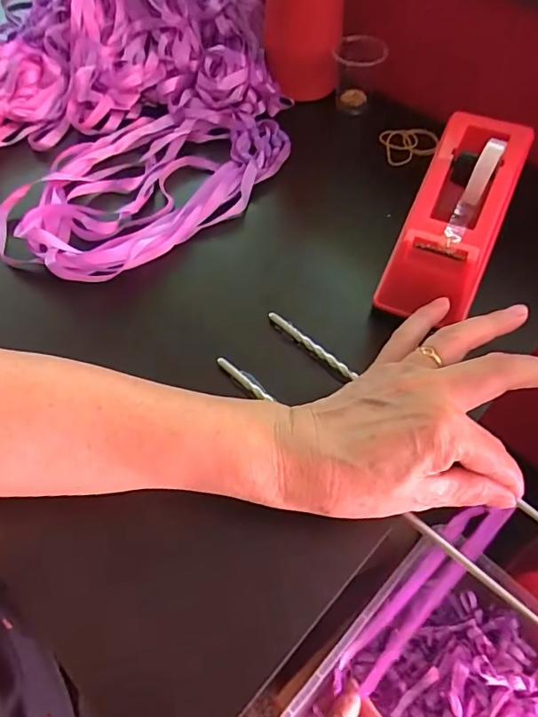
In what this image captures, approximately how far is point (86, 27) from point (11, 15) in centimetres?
23.0

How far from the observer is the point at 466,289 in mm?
302

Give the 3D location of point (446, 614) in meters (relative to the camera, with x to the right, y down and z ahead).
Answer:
(0.221, 0.319, 0.621)

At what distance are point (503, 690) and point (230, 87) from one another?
67.8cm

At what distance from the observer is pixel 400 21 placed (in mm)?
472

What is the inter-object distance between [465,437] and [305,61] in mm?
398

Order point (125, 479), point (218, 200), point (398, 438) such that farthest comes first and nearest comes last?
point (218, 200)
point (125, 479)
point (398, 438)

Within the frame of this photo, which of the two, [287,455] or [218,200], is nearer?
[287,455]

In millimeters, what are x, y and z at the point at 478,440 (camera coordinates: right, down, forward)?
(102, 40, 244)

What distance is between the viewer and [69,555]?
31.8cm

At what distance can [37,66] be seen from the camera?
1.576 feet

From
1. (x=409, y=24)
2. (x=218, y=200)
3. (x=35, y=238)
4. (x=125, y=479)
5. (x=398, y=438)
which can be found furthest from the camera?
(x=409, y=24)

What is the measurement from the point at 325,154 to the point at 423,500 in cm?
40.3

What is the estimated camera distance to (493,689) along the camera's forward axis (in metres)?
0.540

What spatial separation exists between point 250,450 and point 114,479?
0.075 m

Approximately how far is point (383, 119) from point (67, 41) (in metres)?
0.328

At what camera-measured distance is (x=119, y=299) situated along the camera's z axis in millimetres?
394

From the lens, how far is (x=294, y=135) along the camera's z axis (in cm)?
51.2

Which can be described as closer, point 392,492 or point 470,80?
point 392,492

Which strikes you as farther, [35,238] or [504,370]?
[35,238]

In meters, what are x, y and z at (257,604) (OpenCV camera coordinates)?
(-0.007, 0.163, 0.331)

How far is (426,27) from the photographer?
1.532 ft

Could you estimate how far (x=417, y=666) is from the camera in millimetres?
566
